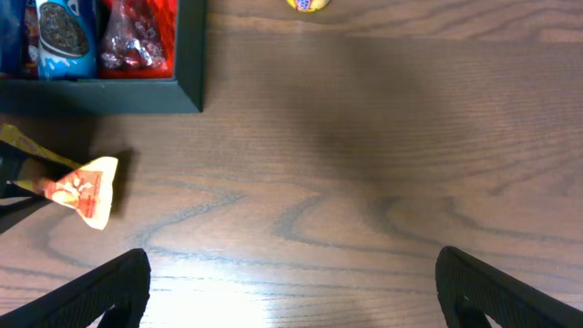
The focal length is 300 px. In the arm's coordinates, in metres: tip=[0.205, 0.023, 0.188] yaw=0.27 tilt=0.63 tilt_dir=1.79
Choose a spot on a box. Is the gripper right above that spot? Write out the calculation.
Box: pixel (168, 96)
Where the gripper would land: (281, 239)
Gap right in the image ≈ -0.101 m
Gap up in the image ≈ 0.123 m
Image right, in the arm's axes = (cos(yaw), sin(yaw)) = (cos(0.27), sin(0.27)) = (0.964, 0.267)
Image up, in the arm's axes = (-sin(yaw), cos(yaw)) = (-0.267, 0.964)
Move = gap right × image right + gap up × image up = -0.101 × (0.964, 0.267) + 0.123 × (-0.267, 0.964) = (-0.130, 0.092) m
Goal = tip + move = (0.205, 0.023) + (-0.130, 0.092) = (0.075, 0.115) m
Distance to move = √((-0.130)² + 0.092²) = 0.159 m
Lined up (within 0.02 m)? 0.159 ≥ 0.02, so no
